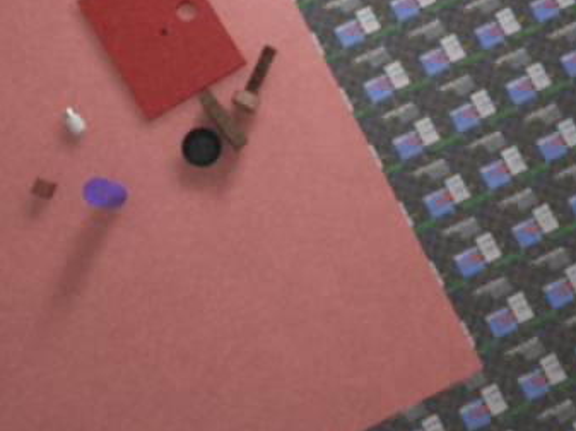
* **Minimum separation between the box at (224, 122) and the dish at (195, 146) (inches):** 0.3 inches
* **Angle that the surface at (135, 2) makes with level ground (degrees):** 0°
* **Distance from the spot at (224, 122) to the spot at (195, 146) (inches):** 2.4 inches
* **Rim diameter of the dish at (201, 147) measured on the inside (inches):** 1.9 inches
